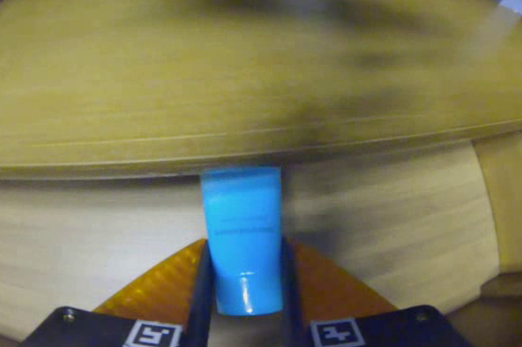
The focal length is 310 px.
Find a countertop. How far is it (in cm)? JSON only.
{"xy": [205, 61], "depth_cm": 9.2}
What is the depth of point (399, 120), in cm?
8.7
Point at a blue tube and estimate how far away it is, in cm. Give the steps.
Pixel: (242, 239)
Edge pixels: (207, 241), (281, 241)
Apparent span = 281 − 207 = 74 px
Physical span ≈ 3.4 cm
Distance from the camera = focal length × physical span / apparent span = 310 × 3.4 / 74 = 14.2 cm
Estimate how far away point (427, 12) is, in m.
0.119
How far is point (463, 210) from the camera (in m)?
0.188
